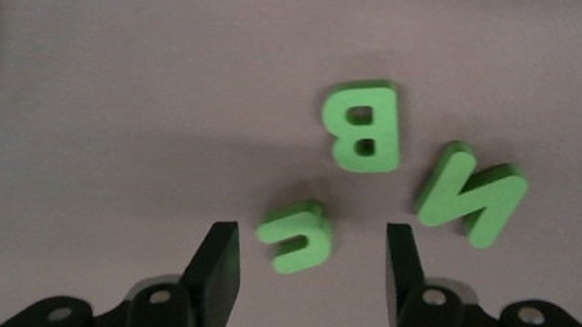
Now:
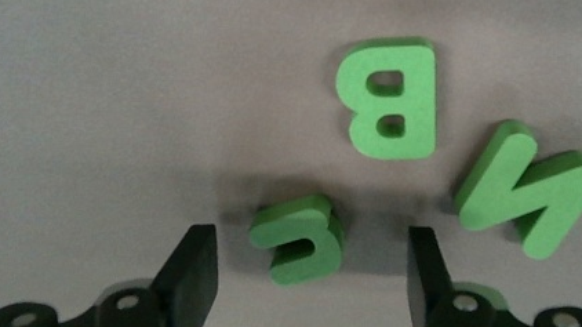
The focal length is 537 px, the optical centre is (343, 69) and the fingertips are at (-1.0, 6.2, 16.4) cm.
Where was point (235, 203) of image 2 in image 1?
[247, 205]
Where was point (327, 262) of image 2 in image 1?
[318, 253]
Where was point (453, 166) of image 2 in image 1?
[413, 176]
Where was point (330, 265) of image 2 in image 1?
[320, 256]
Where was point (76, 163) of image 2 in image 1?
[128, 154]
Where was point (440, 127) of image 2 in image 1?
[403, 147]
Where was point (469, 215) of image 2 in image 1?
[426, 215]
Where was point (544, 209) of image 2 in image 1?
[483, 209]
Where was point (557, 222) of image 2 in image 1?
[494, 219]
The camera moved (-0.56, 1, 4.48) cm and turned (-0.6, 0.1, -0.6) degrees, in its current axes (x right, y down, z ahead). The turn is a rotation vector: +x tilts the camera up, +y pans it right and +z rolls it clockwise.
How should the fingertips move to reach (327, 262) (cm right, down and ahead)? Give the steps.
Same point in image 1: (318, 253)
Lens distortion: small
Without the rotation = (318, 253) rotated by (0.6, -0.1, 0.6) degrees = (315, 246)
Shift in y = 246 - 262 = -16 px
Pixels from centre = 246 - 69 = 177 px
Depth = (focal length · move down - pixels from centre · move ahead) / shift = (537 · 1 - 177 · 4.48) / (-16) = (537 - 792.96) / (-16) = -255.96 / (-16) = 16.0 cm
Right of the camera = (x - centre x) · depth / focal length = (327 - 343) · 16.0 / 537 = -0.5 cm
Down from the camera = (y - centre y) · depth / focal length = (262 - 69) · 16.0 / 537 = 5.8 cm
From the fingertips = (right, down, depth) - fingertips = (-0.5, 5.8, 16.0) - (-1.0, 6.2, 16.4) = (0.5, -0.4, -0.4) cm
Between the fingers? yes
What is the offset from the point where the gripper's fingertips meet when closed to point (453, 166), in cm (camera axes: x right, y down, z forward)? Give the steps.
Same point in image 1: (413, 176)
Lens distortion: small
Without the rotation = (413, 176) rotated by (0.6, -0.1, 0.6) degrees = (411, 171)
Shift in x = 411 - 453 = -42 px
Pixels from centre = 411 - 343 = 68 px
Depth = (focal length · move right - pixels from centre · move ahead) / shift = (537 · (-0.56) - 68 · 4.48) / (-42) = (-300.72 - 304.64) / (-42) = -605.36 / (-42) = 14.4 cm
Right of the camera = (x - centre x) · depth / focal length = (453 - 343) · 14.4 / 537 = 2.9 cm
Down from the camera = (y - centre y) · depth / focal length = (166 - 69) · 14.4 / 537 = 2.6 cm
From the fingertips = (right, down, depth) - fingertips = (2.9, 2.6, 14.4) - (-1.0, 6.2, 16.4) = (3.9, -3.6, -2.0) cm
Between the fingers? no
